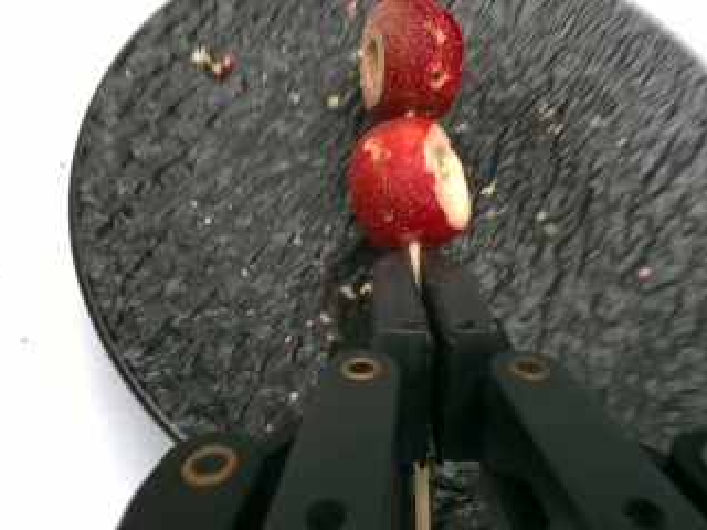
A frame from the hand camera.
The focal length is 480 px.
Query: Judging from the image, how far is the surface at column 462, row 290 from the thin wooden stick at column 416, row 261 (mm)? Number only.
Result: 19
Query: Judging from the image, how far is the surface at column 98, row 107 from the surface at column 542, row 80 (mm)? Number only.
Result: 146
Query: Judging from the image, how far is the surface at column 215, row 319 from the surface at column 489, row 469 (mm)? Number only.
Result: 74
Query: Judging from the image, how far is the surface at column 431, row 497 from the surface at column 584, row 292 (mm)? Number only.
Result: 80
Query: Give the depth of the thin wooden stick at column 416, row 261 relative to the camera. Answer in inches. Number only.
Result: 4.2
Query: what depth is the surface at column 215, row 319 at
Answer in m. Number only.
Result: 0.119
